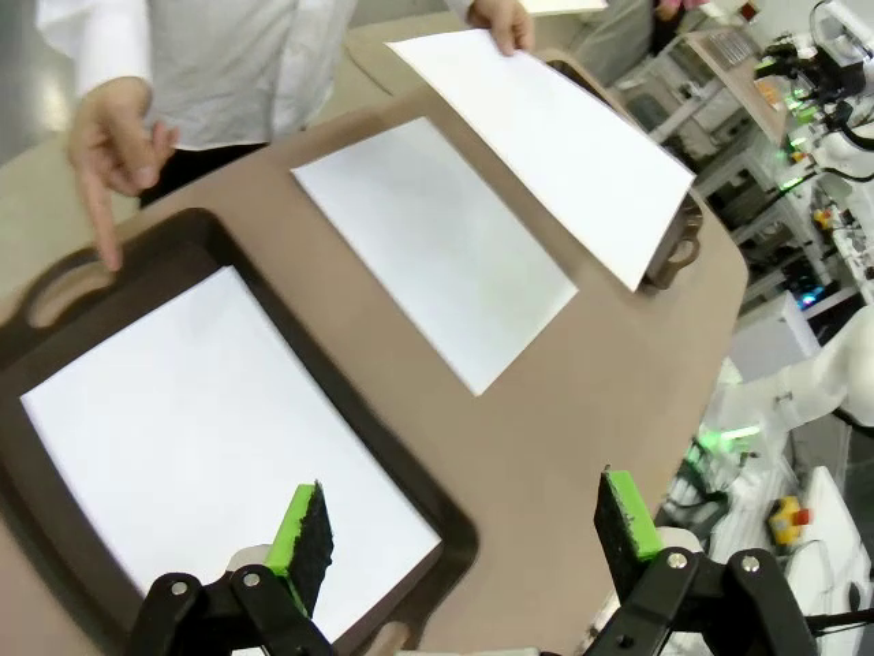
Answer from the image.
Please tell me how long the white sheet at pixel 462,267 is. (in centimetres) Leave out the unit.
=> 29.4
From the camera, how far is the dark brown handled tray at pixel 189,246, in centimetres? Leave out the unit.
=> 39.5
